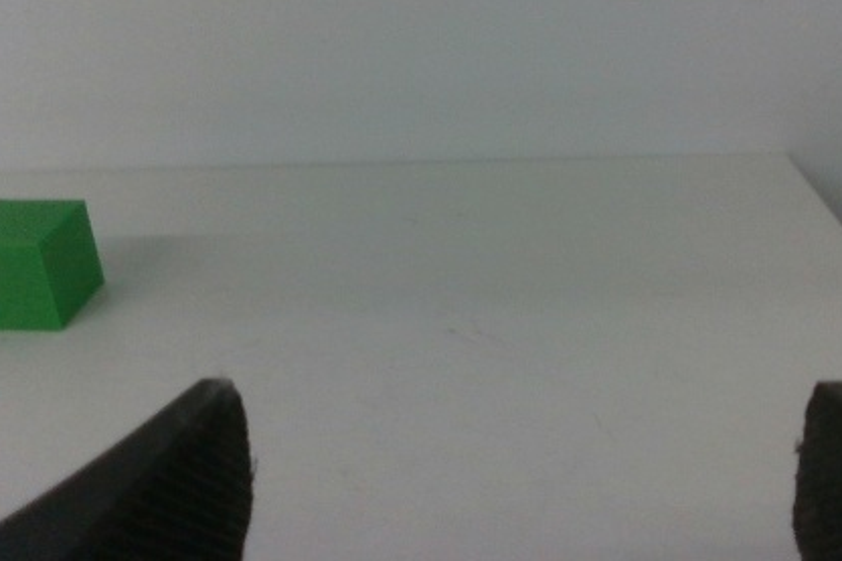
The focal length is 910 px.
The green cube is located 40.4 centimetres from the end effector's fingertips.
